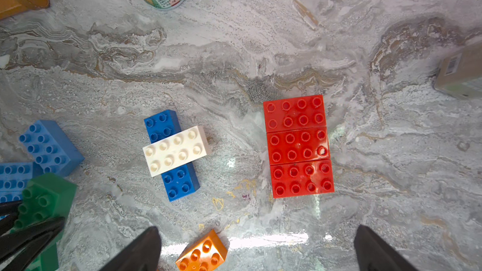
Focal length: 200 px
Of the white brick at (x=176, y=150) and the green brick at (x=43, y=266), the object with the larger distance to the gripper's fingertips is the green brick.
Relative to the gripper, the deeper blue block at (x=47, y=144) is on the left.
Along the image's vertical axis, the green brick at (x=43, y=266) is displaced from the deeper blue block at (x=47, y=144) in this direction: down.
